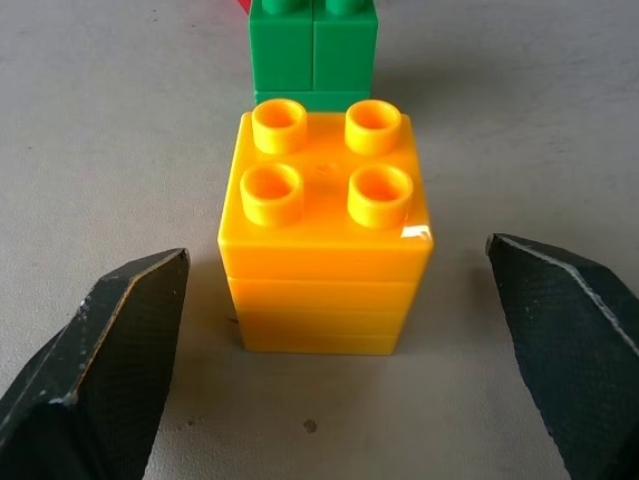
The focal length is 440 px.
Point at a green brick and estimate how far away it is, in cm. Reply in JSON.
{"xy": [280, 12], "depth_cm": 10.5}
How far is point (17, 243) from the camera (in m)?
0.11
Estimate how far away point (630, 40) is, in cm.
15.9
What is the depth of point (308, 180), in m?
0.08
